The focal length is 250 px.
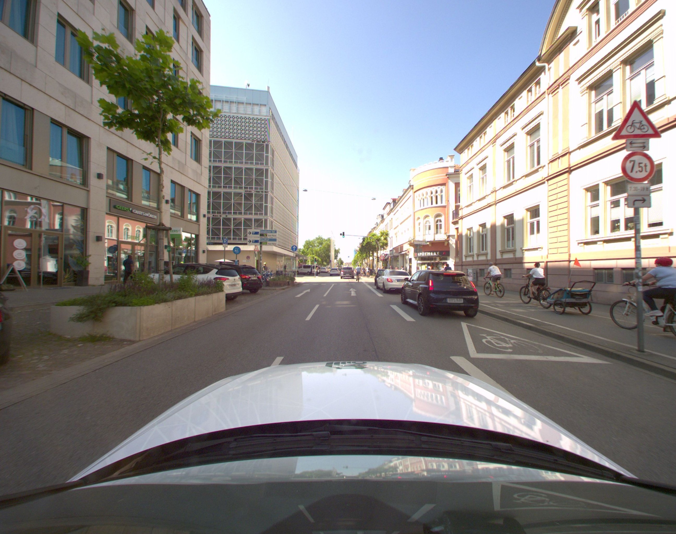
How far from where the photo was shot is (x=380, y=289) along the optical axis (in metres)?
17.6

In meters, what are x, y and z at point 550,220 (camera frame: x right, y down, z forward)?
(10.31, -2.21, 12.57)

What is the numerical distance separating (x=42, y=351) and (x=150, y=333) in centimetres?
156

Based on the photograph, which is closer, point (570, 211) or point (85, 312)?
point (85, 312)

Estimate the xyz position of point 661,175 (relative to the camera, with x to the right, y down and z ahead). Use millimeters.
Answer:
(10306, -2867, 8187)

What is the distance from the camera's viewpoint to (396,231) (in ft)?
168

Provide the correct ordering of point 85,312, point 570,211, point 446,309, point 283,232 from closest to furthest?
point 85,312
point 446,309
point 570,211
point 283,232

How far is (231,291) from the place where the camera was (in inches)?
424

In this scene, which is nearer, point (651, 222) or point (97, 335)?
point (97, 335)

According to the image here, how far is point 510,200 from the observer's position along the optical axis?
51.4 feet

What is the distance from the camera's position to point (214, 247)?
126ft

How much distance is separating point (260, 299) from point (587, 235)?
1500 centimetres

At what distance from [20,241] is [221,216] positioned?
3181cm

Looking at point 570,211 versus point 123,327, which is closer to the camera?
point 123,327

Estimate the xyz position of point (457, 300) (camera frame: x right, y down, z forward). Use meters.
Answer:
(3.51, 1.05, 7.73)

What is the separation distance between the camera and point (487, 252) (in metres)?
18.1

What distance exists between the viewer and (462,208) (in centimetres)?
2215

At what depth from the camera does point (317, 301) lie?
11.4 metres

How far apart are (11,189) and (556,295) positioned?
2091 centimetres

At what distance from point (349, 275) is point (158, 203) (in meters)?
25.4

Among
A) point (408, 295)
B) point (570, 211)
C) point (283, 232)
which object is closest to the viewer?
point (408, 295)

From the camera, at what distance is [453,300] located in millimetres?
7704

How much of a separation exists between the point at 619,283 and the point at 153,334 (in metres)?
15.1
